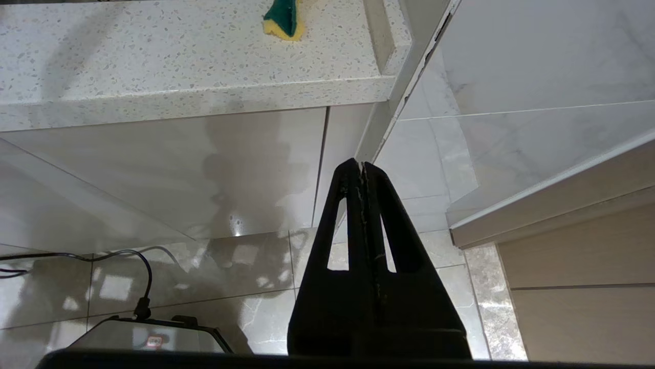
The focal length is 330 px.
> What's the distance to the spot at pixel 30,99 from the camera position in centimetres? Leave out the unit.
26
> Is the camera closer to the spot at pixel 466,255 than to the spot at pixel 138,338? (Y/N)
N
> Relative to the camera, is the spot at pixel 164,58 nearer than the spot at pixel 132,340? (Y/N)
Y
